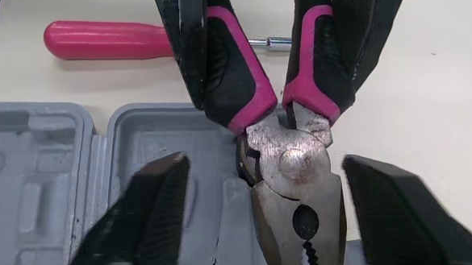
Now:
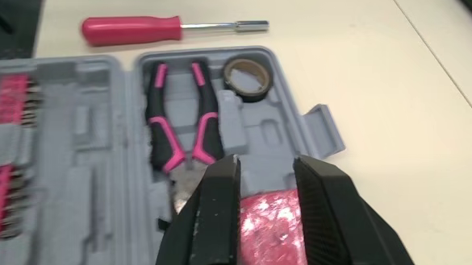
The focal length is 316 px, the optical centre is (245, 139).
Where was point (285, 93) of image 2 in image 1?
hidden
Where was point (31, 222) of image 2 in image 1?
out of view
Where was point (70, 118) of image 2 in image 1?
[16, 200]
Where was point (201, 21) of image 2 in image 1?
hidden
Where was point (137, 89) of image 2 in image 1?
[111, 165]
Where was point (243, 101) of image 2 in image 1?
hidden
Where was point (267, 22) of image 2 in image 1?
hidden
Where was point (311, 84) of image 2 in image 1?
hidden
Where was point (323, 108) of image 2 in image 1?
hidden
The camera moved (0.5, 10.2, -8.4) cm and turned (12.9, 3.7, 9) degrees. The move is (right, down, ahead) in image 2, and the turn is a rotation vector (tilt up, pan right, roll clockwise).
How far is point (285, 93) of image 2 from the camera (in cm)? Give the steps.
Match in image 1: hidden, so can't triangulate
Estimated depth ~ 25.4 cm
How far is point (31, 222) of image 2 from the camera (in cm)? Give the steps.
Match in image 1: out of view, so can't triangulate
Estimated depth ~ 18.0 cm
